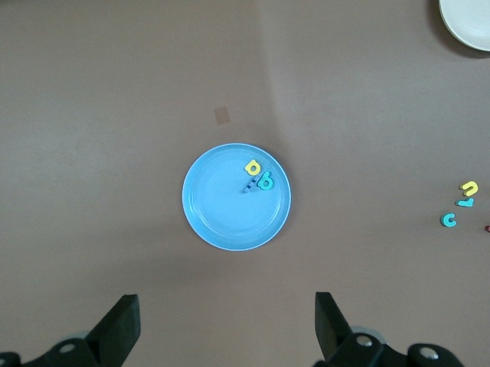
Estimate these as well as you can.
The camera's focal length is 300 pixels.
Sliding the blue plate near (x=233, y=219) over to the cream-white plate near (x=467, y=17) would move it in the image in this vertical direction: up.
With respect to the blue plate near (x=233, y=219), the cream-white plate near (x=467, y=17) is positioned to the right in the frame.
